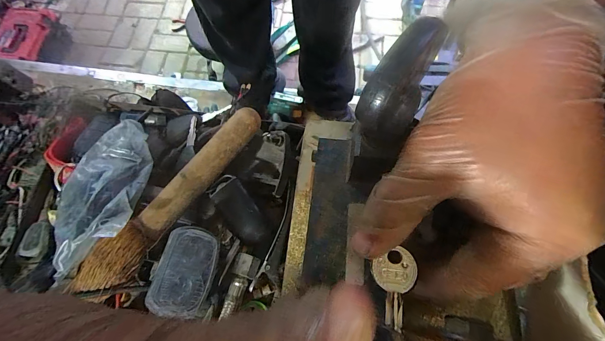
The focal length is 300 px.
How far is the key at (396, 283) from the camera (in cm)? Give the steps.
Edges: (380, 256), (400, 333)
Physical size ≈ 3.8 cm
Size in pixels = √((400 − 380)² + (333 − 256)²) = 80 px
Depth = focal length × physical size ÷ size in pixels = 300 × 3.8 ÷ 80 = 14.2 cm
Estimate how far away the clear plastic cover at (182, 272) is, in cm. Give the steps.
Edges: (201, 228), (164, 317)
Physical size ≈ 6.8 cm
Size in pixels = √((201 − 164)² + (317 − 228)²) = 96 px
Depth = focal length × physical size ÷ size in pixels = 300 × 6.8 ÷ 96 = 21.2 cm
